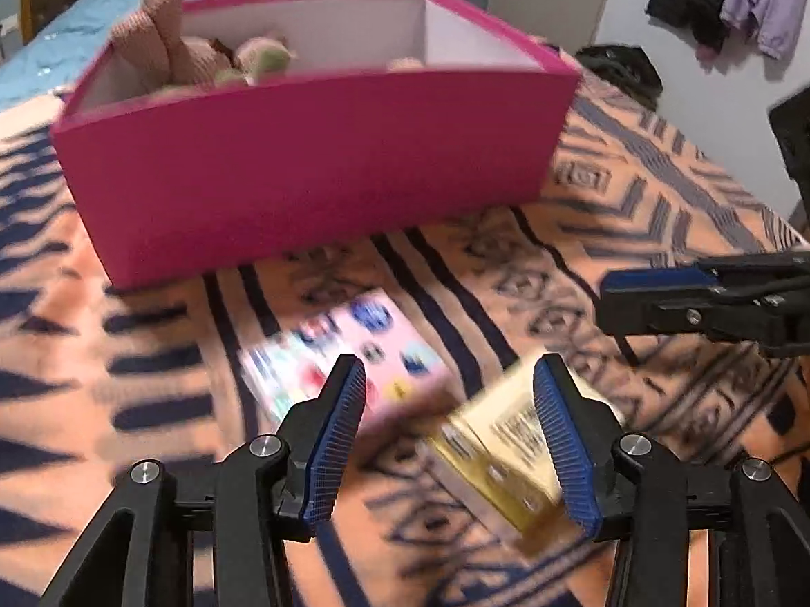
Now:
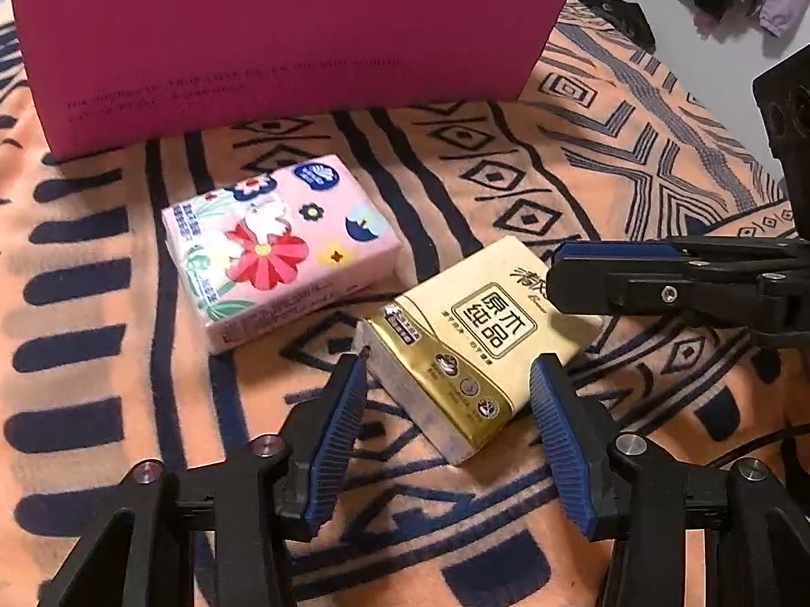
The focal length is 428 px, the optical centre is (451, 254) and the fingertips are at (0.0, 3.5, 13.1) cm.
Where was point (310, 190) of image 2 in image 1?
[370, 334]
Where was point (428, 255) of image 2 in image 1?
[472, 372]
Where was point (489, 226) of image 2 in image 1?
[522, 334]
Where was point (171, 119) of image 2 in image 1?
[222, 251]
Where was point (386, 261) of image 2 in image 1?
[439, 388]
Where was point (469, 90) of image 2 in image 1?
[492, 197]
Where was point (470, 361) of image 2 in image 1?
[516, 468]
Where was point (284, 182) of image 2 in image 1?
[346, 328]
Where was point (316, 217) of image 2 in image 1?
[379, 360]
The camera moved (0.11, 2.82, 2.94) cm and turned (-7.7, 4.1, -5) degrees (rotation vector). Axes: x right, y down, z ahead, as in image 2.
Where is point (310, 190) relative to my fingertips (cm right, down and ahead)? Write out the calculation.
Same point in image 1: (370, 334)
Lens distortion: small
Corrected for the turn = (370, 334) rotated by (7.7, -4.1, 5) degrees = (335, 268)
Parallax in y = 268 − 190 = 78 px
Pixels from centre = 268 − 254 = 14 px
Depth = (focal length × move down − pixels from centre × move ahead) / parallax = (428 × 2.82 − 14 × 2.94) / 78 = (1206.96 − 41.16) / 78 = 1165.8 / 78 = 14.9 cm
Right of the camera ≈ -5.2 cm
Down from the camera ≈ -2.4 cm
Offset = (right, down, depth) − fingertips = (-5.2, -2.4, 14.9) − (0.0, 3.5, 13.1) = (-5.2, -5.9, 1.8) cm
Between the fingers? no
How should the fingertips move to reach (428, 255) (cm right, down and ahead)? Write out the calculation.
Same point in image 1: (472, 372)
Lens distortion: small
Corrected for the turn = (472, 372) rotated by (7.7, -4.1, 5) degrees = (434, 312)
Parallax in y = 312 − 255 = 57 px
Pixels from centre = 312 − 254 = 58 px
Depth = (focal length × move down − pixels from centre × move ahead) / parallax = (428 × 2.82 − 58 × 2.94) / 57 = (1206.96 − 170.52) / 57 = 1036.44 / 57 = 18.2 cm
Right of the camera = (x − centre x) × depth / focal length = (428 − 451) × 18.2 / 428 = -1.0 cm
Down from the camera = (y − centre y) × depth / focal length = (255 − 254) × 18.2 / 428 = 0.0 cm
Offset = (right, down, depth) − fingertips = (-1.0, 0.0, 18.2) − (0.0, 3.5, 13.1) = (-1.0, -3.5, 5.1) cm
Between the fingers? no
